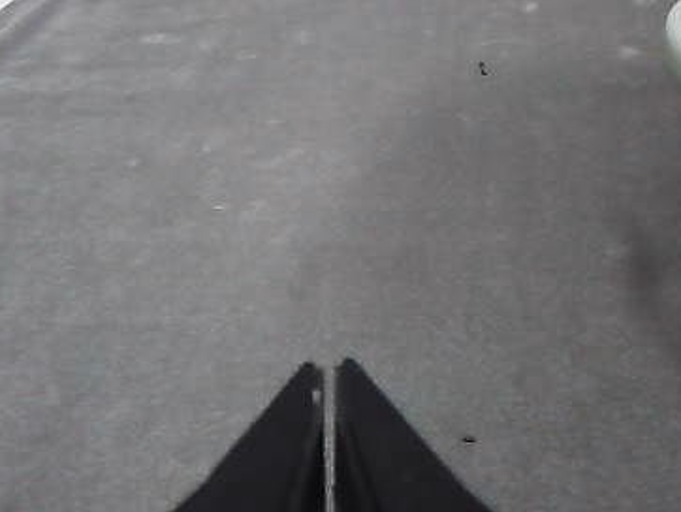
Prompt: Tell me how far it is between the spot at 234,426 and the spot at 538,418.
A: 18cm
B: 3cm
C: 10cm
D: 5cm
Response: C: 10cm

Prompt: Tell me how far it is between the spot at 333,130 and the spot at 258,162.
A: 4cm
B: 2cm
C: 8cm
Response: A: 4cm

Prompt: Tell me how far it is between the spot at 576,304 and the spot at 8,294.
A: 110cm
B: 22cm
C: 38cm
D: 65cm
Response: B: 22cm

Prompt: Which is closer to the camera if you compare the spot at 538,418 and the spot at 258,162?
A: the spot at 538,418
B: the spot at 258,162
Response: A: the spot at 538,418

Prompt: From the camera, how far is the spot at 576,304?
A: 104cm
B: 189cm
C: 57cm
D: 31cm
Response: D: 31cm

